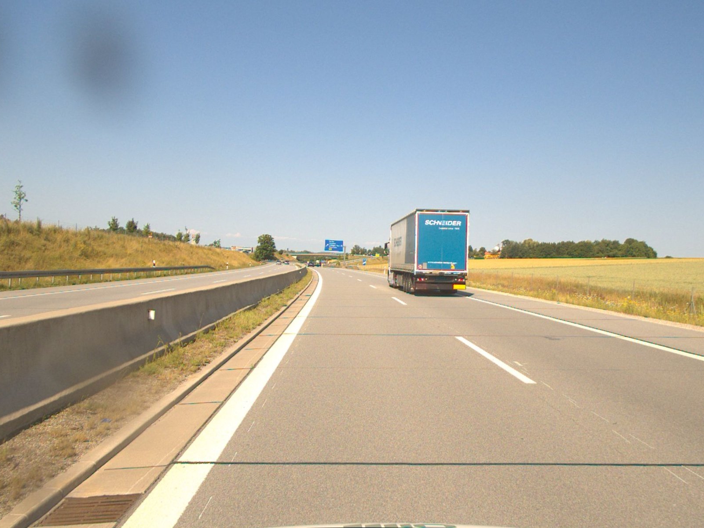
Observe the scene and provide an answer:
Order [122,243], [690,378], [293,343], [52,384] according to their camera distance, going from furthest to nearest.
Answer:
1. [122,243]
2. [293,343]
3. [690,378]
4. [52,384]

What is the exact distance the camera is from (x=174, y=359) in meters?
10.3

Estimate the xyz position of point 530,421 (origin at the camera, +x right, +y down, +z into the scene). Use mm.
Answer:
(1766, 1482, 6992)

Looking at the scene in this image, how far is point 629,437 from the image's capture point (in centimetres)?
633

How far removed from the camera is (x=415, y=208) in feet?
108

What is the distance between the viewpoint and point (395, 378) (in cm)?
955

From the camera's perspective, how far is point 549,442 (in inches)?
242

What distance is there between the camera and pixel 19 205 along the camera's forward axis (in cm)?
6531

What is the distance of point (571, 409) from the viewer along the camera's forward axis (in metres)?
7.59

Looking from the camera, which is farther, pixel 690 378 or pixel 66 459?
pixel 690 378

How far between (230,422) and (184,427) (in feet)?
1.44

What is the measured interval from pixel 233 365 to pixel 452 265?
2261cm

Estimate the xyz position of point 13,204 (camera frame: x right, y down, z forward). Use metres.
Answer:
(-30.48, -5.07, 64.38)

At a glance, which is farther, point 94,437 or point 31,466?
point 94,437

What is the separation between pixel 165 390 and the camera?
8.38 metres

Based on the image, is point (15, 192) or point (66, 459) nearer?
point (66, 459)

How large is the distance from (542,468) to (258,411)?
3.21m

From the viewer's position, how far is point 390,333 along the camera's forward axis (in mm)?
15510

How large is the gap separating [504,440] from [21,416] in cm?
414

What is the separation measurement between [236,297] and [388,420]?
43.1 feet

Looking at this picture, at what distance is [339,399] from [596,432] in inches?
110

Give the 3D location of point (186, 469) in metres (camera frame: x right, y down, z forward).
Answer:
(-1.22, 1.45, 5.30)

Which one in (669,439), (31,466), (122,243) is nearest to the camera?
(31,466)
